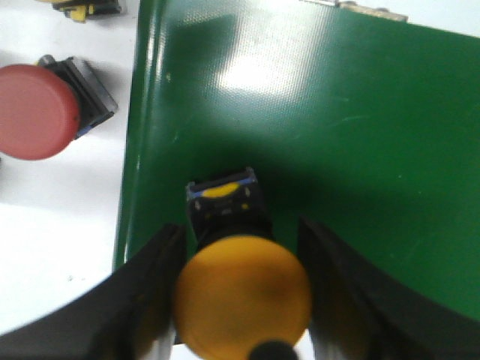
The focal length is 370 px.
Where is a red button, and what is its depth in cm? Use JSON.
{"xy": [39, 105], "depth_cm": 14.5}
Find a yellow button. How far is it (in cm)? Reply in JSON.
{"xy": [242, 296], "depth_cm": 10.0}
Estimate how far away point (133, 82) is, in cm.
15.7
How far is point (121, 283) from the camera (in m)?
0.083
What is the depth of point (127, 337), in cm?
7.0
